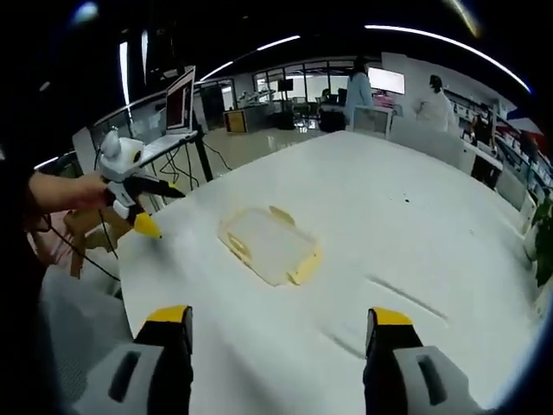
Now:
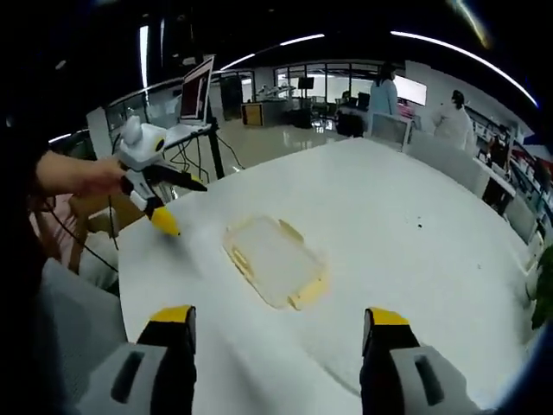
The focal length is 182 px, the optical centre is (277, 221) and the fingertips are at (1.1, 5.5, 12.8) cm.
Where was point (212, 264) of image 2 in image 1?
[209, 255]
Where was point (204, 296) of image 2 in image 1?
[204, 284]
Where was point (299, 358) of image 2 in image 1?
[303, 330]
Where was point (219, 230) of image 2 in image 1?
[213, 224]
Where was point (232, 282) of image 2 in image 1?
[230, 267]
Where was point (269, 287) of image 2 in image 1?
[266, 268]
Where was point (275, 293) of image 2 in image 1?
[272, 272]
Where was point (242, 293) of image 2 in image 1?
[240, 276]
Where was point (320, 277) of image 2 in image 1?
[315, 253]
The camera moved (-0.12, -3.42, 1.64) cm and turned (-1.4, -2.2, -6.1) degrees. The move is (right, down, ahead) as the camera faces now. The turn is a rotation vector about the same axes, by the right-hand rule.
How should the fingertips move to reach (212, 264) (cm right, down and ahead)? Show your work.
Match in image 1: (209, 255)
Lens distortion: too large to triangulate
Depth: about 28.4 cm
Right of the camera: about -10.8 cm
Down from the camera: about 7.2 cm
From the fingertips = (right, down, depth) - fingertips = (-10.8, 7.2, 28.4) - (1.1, 5.5, 12.8) = (-11.9, 1.7, 15.6) cm
If I closed now, would that point be between the fingertips? no
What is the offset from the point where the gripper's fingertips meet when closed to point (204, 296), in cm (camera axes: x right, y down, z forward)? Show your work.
Match in image 1: (204, 284)
Lens distortion: too large to triangulate
Depth: about 23.9 cm
Right of the camera: about -10.9 cm
Down from the camera: about 11.1 cm
From the fingertips = (right, down, depth) - fingertips = (-10.9, 11.1, 23.9) - (1.1, 5.5, 12.8) = (-12.0, 5.6, 11.1) cm
If I closed now, would that point be between the fingertips? no
